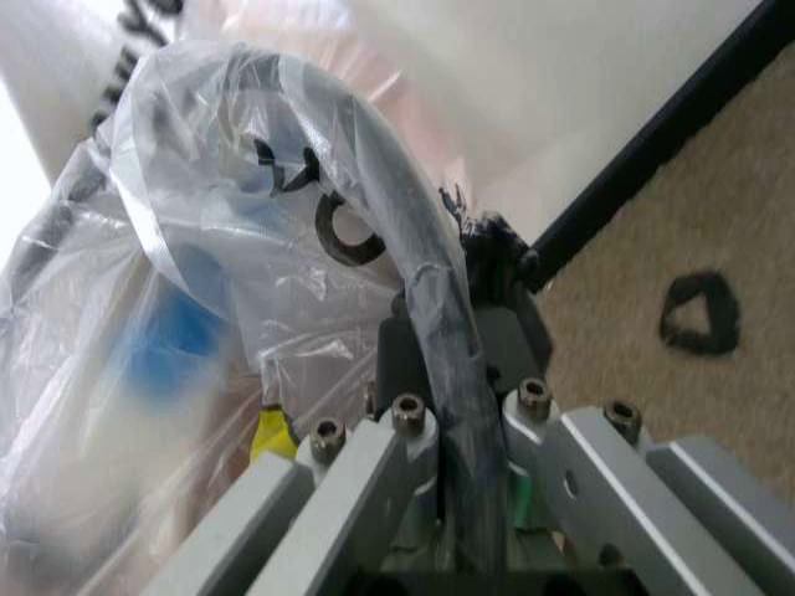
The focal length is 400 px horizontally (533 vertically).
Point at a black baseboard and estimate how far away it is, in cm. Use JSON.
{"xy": [765, 31], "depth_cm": 37.1}
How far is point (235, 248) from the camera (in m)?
0.142
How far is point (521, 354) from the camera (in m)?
0.104
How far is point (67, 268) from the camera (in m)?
0.161
